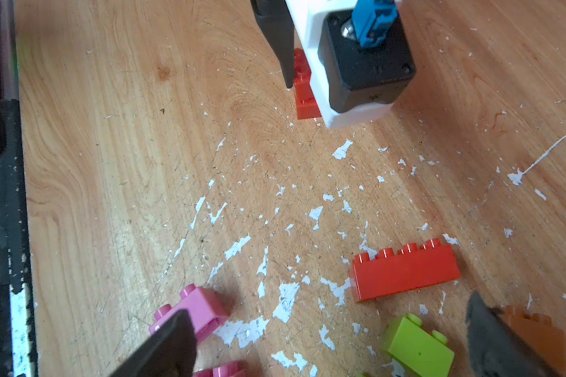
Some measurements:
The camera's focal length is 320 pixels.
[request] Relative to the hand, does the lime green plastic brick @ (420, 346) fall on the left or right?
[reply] Right, that's it.
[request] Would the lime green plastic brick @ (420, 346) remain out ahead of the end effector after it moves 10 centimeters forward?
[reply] no
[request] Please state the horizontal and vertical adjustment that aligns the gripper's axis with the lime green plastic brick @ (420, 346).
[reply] Shift 4.9 centimeters to the right and 8.6 centimeters down.
